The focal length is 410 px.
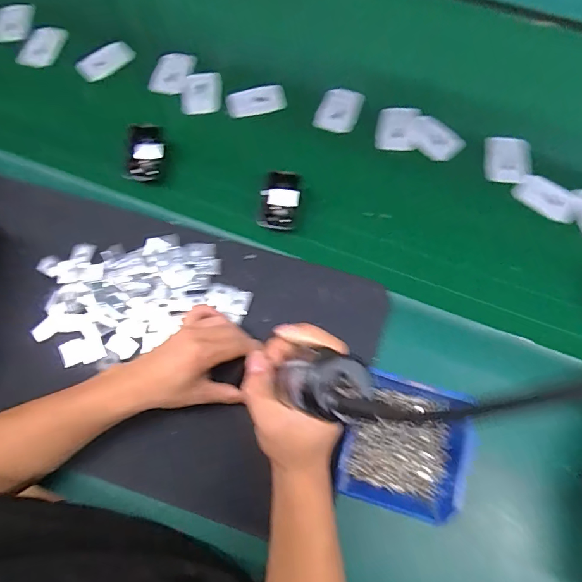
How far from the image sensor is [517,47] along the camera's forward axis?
2.335 ft

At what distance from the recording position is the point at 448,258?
50.5 cm

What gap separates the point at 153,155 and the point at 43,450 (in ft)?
1.25

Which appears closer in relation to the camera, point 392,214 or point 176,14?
point 392,214

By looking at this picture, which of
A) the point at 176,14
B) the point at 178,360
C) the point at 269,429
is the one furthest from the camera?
the point at 176,14

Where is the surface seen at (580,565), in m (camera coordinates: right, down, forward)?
(0.287, 0.272, 0.381)

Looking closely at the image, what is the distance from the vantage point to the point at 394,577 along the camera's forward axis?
1.321 ft

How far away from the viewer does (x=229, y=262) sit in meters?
0.49

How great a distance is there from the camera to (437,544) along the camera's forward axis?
1.362ft

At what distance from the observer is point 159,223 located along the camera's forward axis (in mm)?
518

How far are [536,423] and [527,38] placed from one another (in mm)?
642

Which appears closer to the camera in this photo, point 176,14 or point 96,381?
point 96,381

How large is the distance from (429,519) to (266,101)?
0.56 metres

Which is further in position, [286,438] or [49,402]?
[49,402]

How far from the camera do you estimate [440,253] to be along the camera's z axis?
509mm

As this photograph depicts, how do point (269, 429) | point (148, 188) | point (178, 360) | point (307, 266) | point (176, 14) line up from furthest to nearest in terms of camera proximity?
1. point (176, 14)
2. point (148, 188)
3. point (307, 266)
4. point (178, 360)
5. point (269, 429)

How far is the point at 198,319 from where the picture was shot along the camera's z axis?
429mm

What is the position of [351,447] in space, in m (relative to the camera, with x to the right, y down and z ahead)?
(0.061, 0.158, 0.398)

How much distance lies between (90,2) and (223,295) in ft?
2.53

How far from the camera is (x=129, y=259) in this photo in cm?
49.4

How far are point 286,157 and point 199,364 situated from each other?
31.6 centimetres

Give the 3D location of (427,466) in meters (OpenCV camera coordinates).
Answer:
(0.135, 0.175, 0.389)

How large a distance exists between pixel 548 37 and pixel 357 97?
374 millimetres
